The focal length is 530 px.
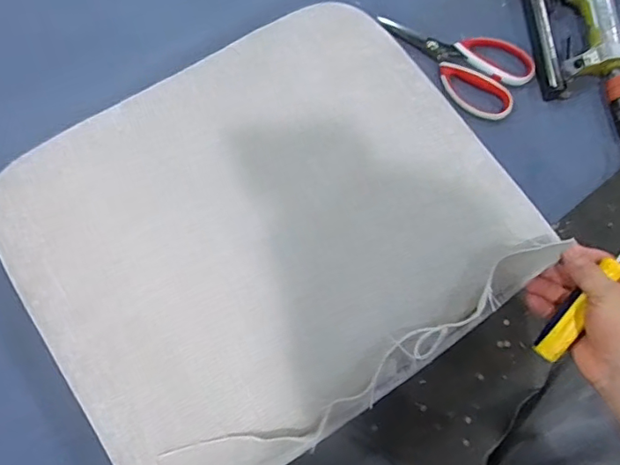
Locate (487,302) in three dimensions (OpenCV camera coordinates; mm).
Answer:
(152, 60, 442)

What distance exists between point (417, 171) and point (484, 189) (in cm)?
6.4

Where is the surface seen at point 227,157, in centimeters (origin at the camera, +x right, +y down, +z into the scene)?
(-7.5, -6.9, 51.3)

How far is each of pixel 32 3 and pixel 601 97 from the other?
2.127 feet

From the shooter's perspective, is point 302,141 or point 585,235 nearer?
point 302,141

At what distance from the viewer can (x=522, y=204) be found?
1.608 feet

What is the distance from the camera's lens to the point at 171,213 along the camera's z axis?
1.626 feet

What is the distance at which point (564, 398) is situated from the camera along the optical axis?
0.603 meters

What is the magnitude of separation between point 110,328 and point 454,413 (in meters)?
0.900

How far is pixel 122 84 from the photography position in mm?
649

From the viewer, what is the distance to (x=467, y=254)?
466 millimetres

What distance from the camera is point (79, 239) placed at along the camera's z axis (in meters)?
0.487

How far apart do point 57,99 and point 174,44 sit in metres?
0.145

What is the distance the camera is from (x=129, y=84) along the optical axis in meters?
0.649

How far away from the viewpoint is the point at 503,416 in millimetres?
1143

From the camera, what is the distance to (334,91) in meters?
0.533

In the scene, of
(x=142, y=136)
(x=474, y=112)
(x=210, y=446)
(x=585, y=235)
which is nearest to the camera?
(x=210, y=446)

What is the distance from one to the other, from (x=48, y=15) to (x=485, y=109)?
1.657 ft

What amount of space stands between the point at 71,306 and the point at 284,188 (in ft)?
0.682

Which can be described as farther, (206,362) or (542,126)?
(542,126)

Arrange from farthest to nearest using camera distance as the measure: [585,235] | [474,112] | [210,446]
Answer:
[585,235] > [474,112] > [210,446]

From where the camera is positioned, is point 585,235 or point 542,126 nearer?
point 542,126

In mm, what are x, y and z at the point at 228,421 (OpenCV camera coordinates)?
(-65, 153, 432)
